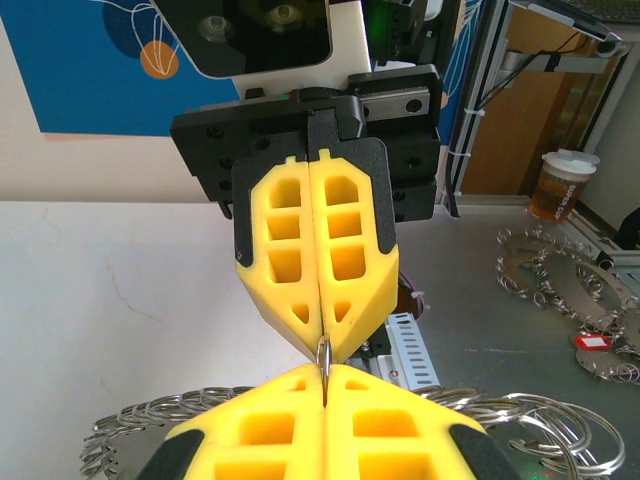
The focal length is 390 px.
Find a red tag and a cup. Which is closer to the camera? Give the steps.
Red tag: pixel (592, 342), depth: about 53.4 cm
Cup: pixel (562, 185), depth: about 76.3 cm
Compare the depths: 53.4 < 76.3
Answer: red tag
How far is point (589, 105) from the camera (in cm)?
103.0
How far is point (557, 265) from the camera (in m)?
0.663
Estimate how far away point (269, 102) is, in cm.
14.6
